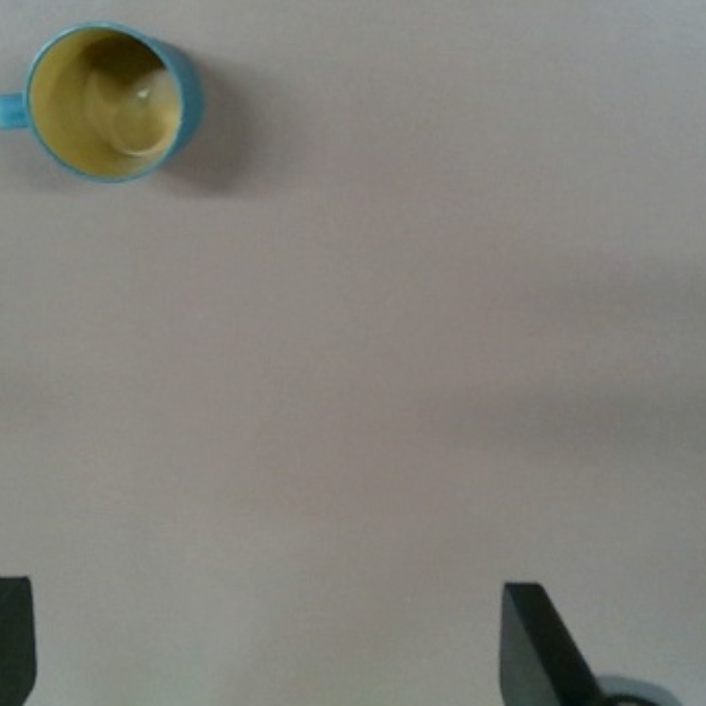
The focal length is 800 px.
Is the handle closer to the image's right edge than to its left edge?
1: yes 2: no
2
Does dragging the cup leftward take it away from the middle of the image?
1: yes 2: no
1
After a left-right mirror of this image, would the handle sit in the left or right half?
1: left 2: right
2
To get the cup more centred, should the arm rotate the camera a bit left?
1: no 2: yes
2
